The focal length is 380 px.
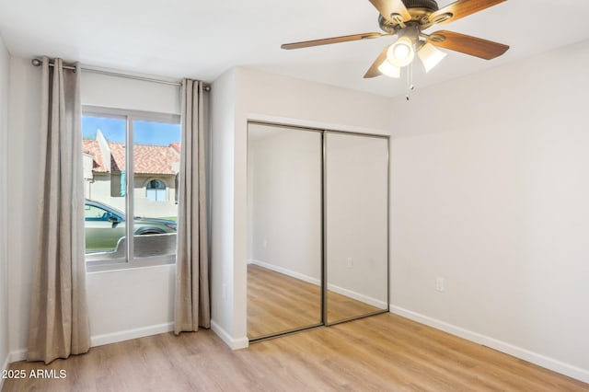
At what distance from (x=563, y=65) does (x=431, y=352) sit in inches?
98.6

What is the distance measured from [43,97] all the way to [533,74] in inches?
156

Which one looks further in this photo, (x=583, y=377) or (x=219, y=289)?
(x=219, y=289)

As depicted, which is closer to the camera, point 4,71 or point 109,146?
point 4,71

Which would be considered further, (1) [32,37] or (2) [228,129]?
(2) [228,129]

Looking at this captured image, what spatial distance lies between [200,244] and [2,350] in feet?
5.45

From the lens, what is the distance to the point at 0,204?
2699 mm

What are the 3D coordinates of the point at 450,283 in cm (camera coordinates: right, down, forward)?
(151, 85, 364)

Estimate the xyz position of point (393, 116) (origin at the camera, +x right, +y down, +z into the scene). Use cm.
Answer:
(112, -90, 428)

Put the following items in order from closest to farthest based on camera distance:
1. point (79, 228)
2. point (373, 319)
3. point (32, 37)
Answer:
point (32, 37) → point (79, 228) → point (373, 319)

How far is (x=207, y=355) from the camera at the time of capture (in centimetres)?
313

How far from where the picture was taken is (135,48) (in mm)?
2887

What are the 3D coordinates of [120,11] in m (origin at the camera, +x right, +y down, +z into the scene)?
(-1.06, -1.13, 2.30)

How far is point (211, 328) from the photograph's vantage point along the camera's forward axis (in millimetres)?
3705

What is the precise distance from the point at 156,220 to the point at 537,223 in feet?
11.1

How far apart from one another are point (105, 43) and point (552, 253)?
12.3 ft

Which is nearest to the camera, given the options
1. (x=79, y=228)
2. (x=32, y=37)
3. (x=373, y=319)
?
(x=32, y=37)

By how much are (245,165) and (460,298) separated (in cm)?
236

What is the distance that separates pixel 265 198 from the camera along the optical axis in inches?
142

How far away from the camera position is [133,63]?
321 cm

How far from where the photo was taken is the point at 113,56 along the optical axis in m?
3.06

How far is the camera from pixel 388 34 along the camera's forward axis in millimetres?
1932

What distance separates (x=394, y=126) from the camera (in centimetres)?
426
